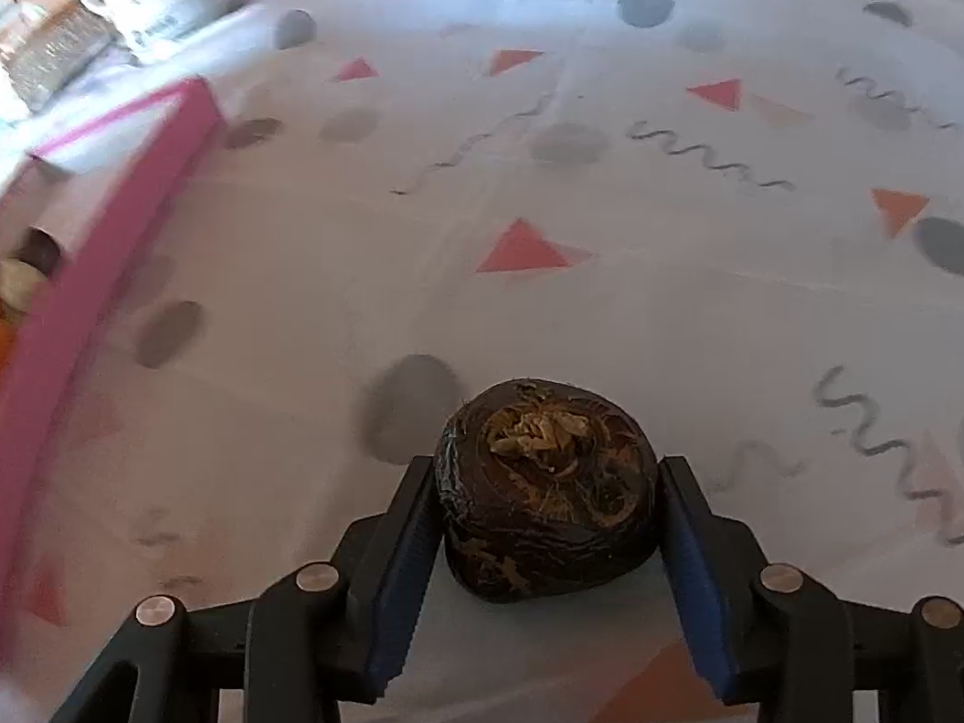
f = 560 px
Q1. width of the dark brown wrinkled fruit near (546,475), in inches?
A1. About 1.6 inches

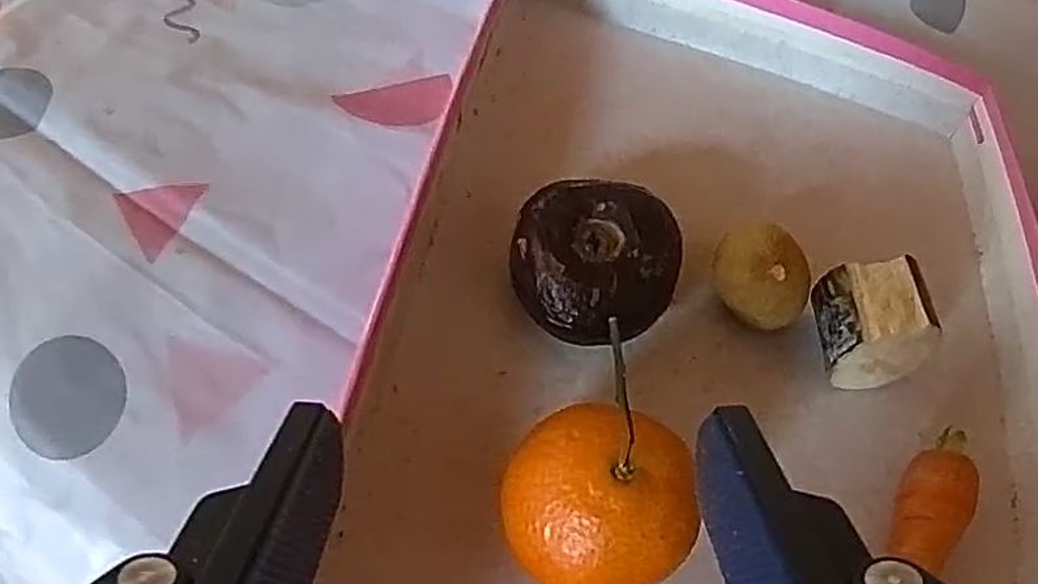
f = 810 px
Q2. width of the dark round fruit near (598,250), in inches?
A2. About 1.6 inches

